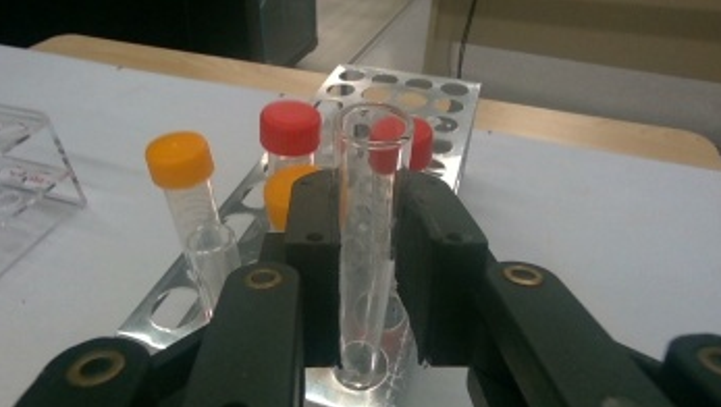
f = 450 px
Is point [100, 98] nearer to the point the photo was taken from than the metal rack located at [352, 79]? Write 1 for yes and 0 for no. 0
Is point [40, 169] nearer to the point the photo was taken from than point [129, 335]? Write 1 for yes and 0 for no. 0
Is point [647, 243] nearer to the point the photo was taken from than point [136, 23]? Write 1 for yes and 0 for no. 1
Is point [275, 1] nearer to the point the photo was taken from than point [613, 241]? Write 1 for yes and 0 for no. 0
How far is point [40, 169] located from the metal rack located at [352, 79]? Roughly 21.8 cm in a straight line.
